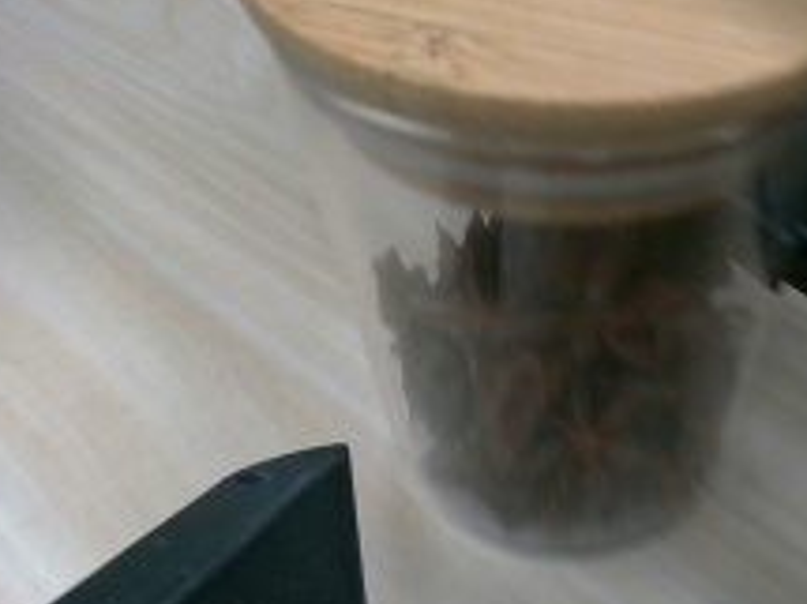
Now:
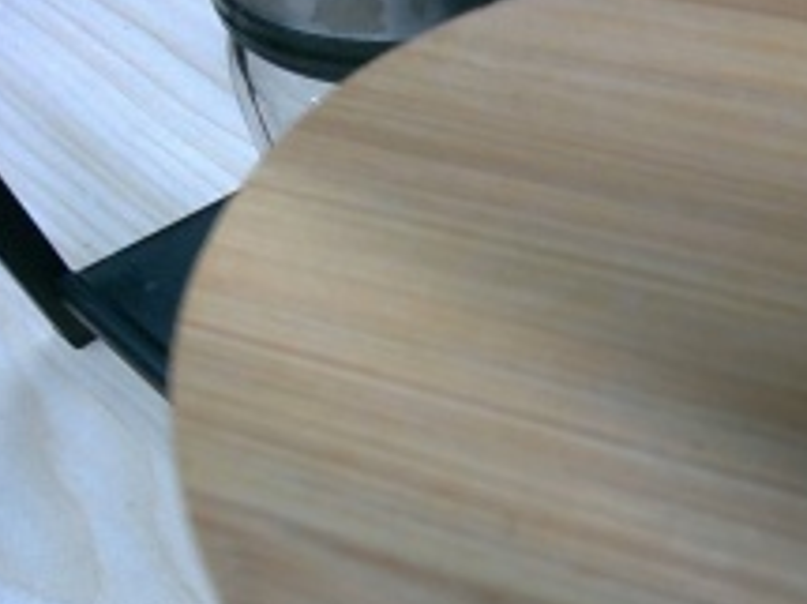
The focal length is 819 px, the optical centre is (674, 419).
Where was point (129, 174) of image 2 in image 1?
out of view
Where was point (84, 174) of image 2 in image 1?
out of view
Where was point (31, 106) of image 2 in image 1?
out of view
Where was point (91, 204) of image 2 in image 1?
out of view
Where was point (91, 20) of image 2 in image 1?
out of view
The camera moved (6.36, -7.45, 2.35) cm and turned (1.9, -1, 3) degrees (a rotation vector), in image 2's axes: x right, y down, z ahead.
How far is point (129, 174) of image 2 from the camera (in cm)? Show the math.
Match in image 1: out of view, so can't triangulate
Estimated depth ≈ 24.6 cm
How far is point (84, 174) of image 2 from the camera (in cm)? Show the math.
Match in image 1: out of view, so can't triangulate
Estimated depth ≈ 24.5 cm
